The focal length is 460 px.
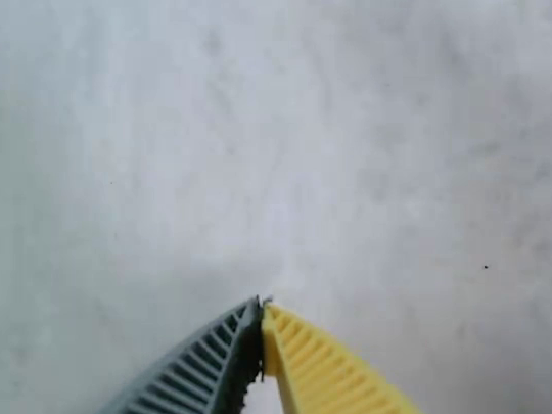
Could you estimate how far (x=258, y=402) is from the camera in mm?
136

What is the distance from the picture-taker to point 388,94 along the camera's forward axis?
15.9 cm

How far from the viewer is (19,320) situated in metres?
0.145

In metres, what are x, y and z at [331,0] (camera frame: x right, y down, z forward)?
(0.020, -0.074, 0.168)

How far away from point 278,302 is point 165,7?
11.3 cm

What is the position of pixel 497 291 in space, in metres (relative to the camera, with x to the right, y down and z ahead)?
(0.069, 0.027, 0.142)

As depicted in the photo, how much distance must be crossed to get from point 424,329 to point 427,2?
11.5 cm

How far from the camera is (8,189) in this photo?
0.156 m

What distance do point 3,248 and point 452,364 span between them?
146mm

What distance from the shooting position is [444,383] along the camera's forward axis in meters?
0.136

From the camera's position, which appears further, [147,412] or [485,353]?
[485,353]

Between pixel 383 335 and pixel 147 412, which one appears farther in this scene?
pixel 383 335

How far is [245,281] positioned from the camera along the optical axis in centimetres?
14.5

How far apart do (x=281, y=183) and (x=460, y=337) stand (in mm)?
74

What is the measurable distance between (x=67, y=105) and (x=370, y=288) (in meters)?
0.119

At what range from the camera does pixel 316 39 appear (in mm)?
165

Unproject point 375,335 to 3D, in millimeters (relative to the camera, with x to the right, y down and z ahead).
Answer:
(31, 40, 140)

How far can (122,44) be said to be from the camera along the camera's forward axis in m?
0.168

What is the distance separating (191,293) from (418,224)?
0.076m

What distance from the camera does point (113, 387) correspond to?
13.9 cm
